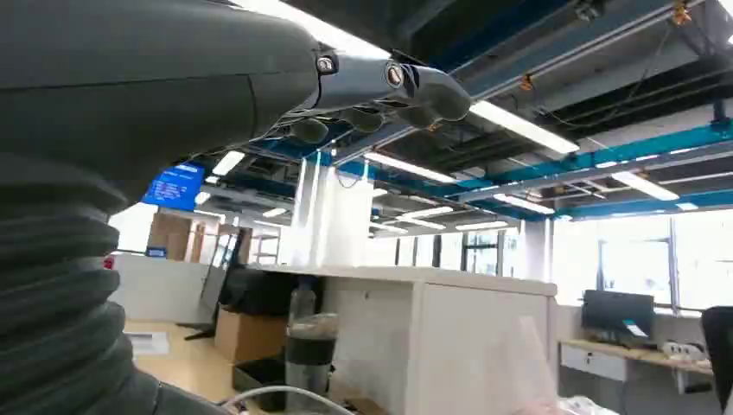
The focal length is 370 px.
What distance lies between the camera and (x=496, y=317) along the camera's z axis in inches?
15.63

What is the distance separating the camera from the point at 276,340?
1.00m

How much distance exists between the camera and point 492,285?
395mm
